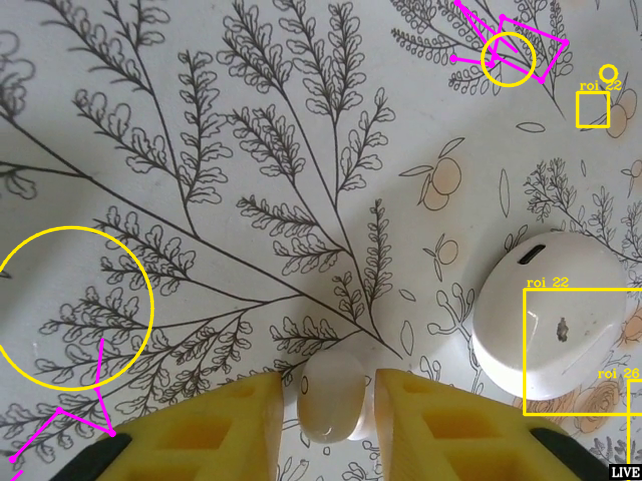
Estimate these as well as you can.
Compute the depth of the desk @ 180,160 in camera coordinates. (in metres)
around 0.070 metres
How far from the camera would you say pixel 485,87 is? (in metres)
around 0.094 metres
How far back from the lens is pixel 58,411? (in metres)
around 0.073 metres
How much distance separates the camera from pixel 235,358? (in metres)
around 0.086 metres
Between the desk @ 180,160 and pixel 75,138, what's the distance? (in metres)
around 0.016 metres
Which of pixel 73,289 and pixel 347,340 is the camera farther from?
pixel 347,340
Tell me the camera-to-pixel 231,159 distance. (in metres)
around 0.074 metres
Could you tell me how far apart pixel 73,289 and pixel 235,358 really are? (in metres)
around 0.035 metres
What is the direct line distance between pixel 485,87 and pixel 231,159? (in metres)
around 0.064 metres
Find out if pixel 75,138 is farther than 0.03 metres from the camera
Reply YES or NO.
YES
